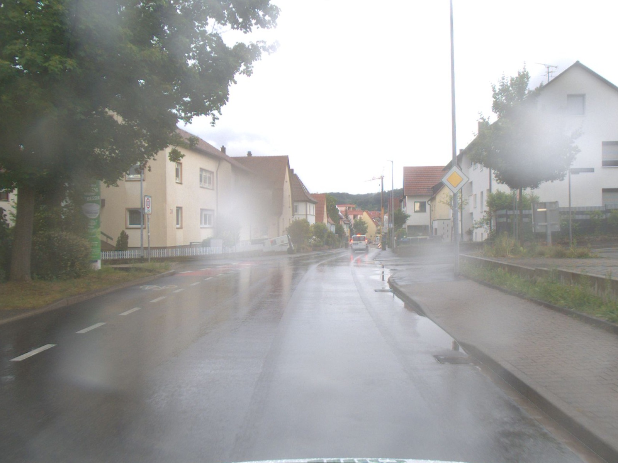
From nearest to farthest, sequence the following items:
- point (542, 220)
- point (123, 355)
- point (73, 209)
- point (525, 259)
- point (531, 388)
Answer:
point (531, 388) < point (123, 355) < point (525, 259) < point (73, 209) < point (542, 220)

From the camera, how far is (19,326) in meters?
9.98

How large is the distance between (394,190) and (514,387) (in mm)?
12118

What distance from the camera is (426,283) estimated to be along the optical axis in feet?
58.6

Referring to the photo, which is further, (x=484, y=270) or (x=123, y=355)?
(x=484, y=270)

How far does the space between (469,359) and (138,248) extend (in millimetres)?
33585

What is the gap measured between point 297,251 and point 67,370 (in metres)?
48.5

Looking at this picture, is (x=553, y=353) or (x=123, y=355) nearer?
(x=553, y=353)

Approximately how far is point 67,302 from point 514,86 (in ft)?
51.0

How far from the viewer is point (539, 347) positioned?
7660 millimetres

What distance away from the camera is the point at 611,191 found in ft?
121

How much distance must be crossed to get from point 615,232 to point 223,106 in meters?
24.2

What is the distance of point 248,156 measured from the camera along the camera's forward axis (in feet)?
247

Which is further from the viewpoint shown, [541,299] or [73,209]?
[73,209]

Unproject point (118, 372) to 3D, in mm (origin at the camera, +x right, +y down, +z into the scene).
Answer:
(-2068, 1462, 6833)

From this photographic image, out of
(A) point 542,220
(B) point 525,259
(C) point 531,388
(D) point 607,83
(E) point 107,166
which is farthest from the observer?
(D) point 607,83

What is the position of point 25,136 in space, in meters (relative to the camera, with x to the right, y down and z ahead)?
(-5.82, -1.87, 12.93)

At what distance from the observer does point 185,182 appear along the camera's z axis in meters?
41.8

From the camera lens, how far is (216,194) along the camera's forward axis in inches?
1945

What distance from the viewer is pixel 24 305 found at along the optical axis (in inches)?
464

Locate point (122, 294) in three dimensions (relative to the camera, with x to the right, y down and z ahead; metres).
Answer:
(-4.32, 1.38, 14.55)

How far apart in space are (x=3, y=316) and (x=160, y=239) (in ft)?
92.1

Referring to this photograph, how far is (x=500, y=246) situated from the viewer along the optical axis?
69.0 feet
